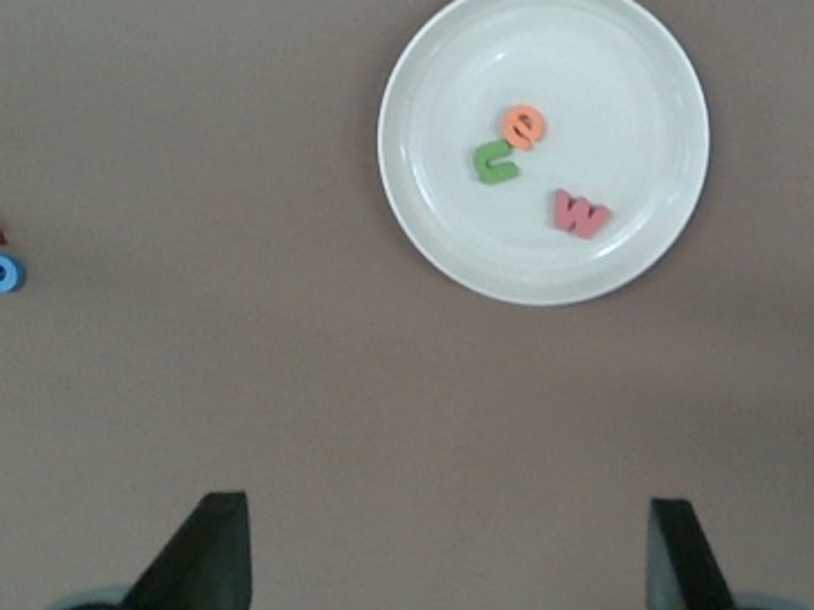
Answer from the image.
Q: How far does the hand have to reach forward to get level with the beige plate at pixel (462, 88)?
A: Roughly 38.6 centimetres.
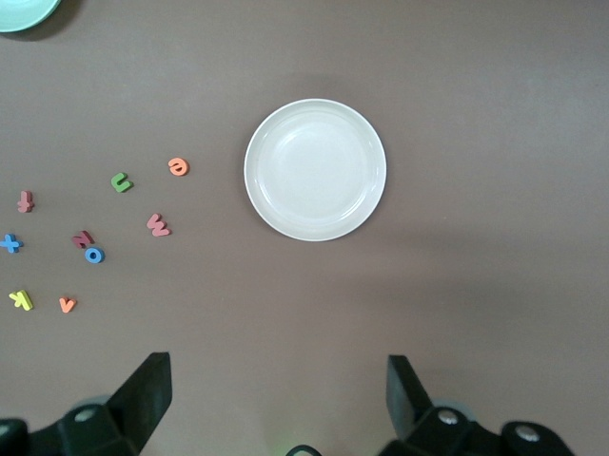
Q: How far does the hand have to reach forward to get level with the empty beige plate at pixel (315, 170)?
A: Roughly 38.4 centimetres.
